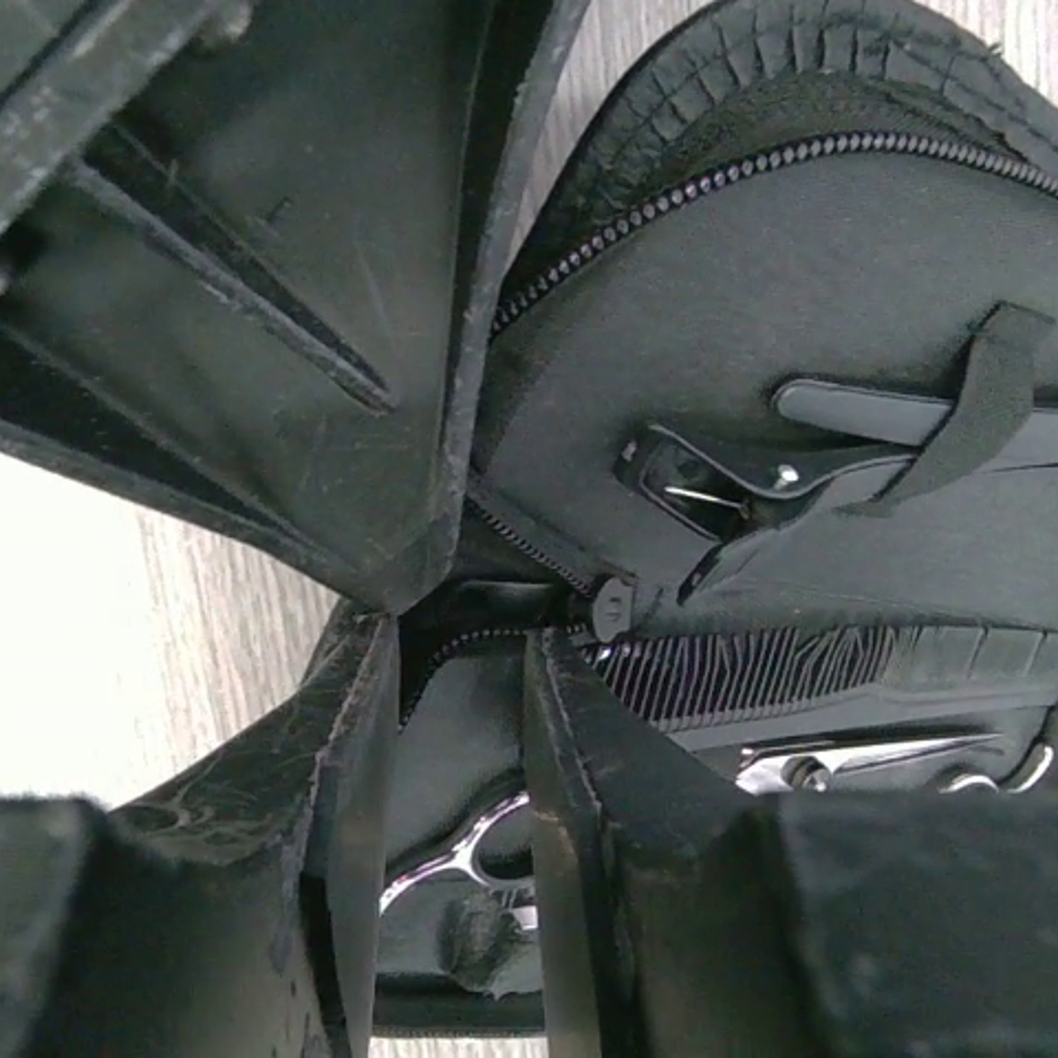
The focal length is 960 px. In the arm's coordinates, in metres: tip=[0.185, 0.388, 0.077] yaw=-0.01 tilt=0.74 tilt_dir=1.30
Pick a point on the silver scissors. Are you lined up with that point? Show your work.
Silver scissors: at (481, 856)
Spot straight below the gripper: (402, 561)
Offset right in the picture ≈ 0.011 m
Offset up in the picture ≈ -0.054 m
Picture right, in the arm's axes = (cos(yaw), sin(yaw)) = (cos(-0.01), sin(-0.01)) = (1.000, -0.010)
Picture up, in the arm's axes = (-sin(yaw), cos(yaw)) = (0.010, 1.000)
Move = offset right · picture right + offset up · picture up = 0.011 · (1.000, -0.010) + (-0.054) · (0.010, 1.000) = (0.010, -0.054) m
New position = tip + move = (0.185, 0.388) + (0.010, -0.054) = (0.195, 0.334) m
Distance to move = √(0.010² + (-0.054)²) = 0.055 m
Lined up (within 0.02 m)? 0.055 ≥ 0.02, so no
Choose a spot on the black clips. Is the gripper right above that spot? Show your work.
Black clips: at (713, 468)
Spot straight below the gripper: (402, 561)
Offset right in the picture ≈ 0.043 m
Offset up in the picture ≈ 0.026 m
Picture right, in the arm's axes = (cos(yaw), sin(yaw)) = (cos(-0.01), sin(-0.01)) = (1.000, -0.010)
Picture up, in the arm's axes = (-sin(yaw), cos(yaw)) = (0.010, 1.000)
Move = offset right · picture right + offset up · picture up = 0.043 · (1.000, -0.010) + 0.026 · (0.010, 1.000) = (0.043, 0.026) m
New position = tip + move = (0.185, 0.388) + (0.043, 0.026) = (0.228, 0.414) m
Distance to move = √(0.043² + 0.026²) = 0.050 m
Lined up (within 0.02 m)? 0.050 ≥ 0.02, so no
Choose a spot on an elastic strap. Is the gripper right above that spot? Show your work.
Elastic strap: at (986, 380)
Spot straight below the gripper: (402, 561)
Offset right in the picture ≈ 0.094 m
Offset up in the picture ≈ 0.041 m
Picture right, in the arm's axes = (cos(yaw), sin(yaw)) = (cos(-0.01), sin(-0.01)) = (1.000, -0.010)
Picture up, in the arm's axes = (-sin(yaw), cos(yaw)) = (0.010, 1.000)
Move = offset right · picture right + offset up · picture up = 0.094 · (1.000, -0.010) + 0.041 · (0.010, 1.000) = (0.094, 0.040) m
New position = tip + move = (0.185, 0.388) + (0.094, 0.040) = (0.279, 0.428) m
Distance to move = √(0.094² + 0.040²) = 0.102 m
Lined up (within 0.02 m)? 0.102 ≥ 0.02, so no
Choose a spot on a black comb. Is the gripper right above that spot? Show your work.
Black comb: at (845, 666)
Spot straight below the gripper: (402, 561)
Offset right in the picture ≈ 0.097 m
Offset up in the picture ≈ -0.023 m
Picture right, in the arm's axes = (cos(yaw), sin(yaw)) = (cos(-0.01), sin(-0.01)) = (1.000, -0.010)
Picture up, in the arm's axes = (-sin(yaw), cos(yaw)) = (0.010, 1.000)
Move = offset right · picture right + offset up · picture up = 0.097 · (1.000, -0.010) + (-0.023) · (0.010, 1.000) = (0.097, -0.024) m
New position = tip + move = (0.185, 0.388) + (0.097, -0.024) = (0.282, 0.364) m
Distance to move = √(0.097² + (-0.024)²) = 0.100 m
Lined up (within 0.02 m)? 0.100 ≥ 0.02, so no
